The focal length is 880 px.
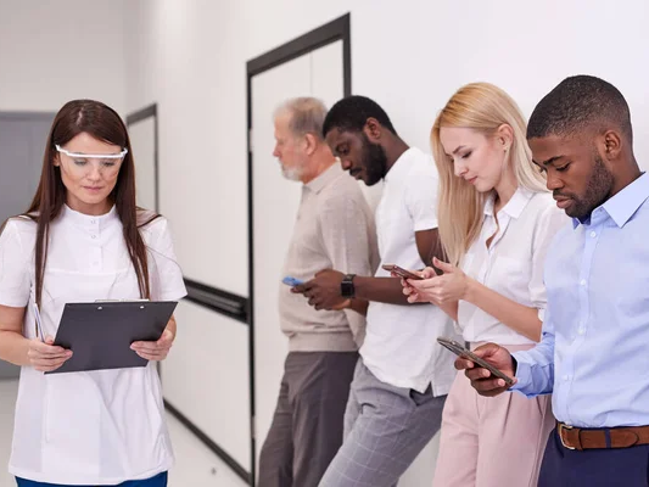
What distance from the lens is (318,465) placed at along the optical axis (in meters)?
3.11

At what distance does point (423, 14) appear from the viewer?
295 cm

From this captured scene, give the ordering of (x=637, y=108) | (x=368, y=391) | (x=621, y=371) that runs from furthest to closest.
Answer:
(x=368, y=391) → (x=637, y=108) → (x=621, y=371)

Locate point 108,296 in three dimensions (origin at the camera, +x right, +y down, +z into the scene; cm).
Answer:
(-54, 13, 221)

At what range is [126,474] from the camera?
2.18 meters

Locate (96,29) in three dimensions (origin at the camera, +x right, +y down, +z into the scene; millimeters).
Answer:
(-1890, -1774, 7333)

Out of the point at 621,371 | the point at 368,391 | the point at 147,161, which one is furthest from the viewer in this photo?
the point at 147,161

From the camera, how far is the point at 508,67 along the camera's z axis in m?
2.50

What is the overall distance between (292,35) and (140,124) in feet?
10.9

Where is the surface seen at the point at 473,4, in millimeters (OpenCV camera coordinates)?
(452, -728, 2671)

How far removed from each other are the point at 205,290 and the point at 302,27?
2.09m

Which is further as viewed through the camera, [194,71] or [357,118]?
[194,71]

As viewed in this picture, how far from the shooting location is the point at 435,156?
2.32 m

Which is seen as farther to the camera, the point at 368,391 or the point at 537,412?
the point at 368,391

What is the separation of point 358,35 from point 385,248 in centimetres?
106

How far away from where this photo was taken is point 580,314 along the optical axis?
1.71m

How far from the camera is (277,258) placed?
4242 mm

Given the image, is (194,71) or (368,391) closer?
(368,391)

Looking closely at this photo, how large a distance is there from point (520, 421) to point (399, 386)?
0.66 metres

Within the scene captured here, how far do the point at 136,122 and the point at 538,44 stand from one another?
521 cm

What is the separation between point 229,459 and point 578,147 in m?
3.79

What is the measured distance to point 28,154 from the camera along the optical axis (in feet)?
26.2

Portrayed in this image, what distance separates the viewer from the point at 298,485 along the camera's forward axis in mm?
3142
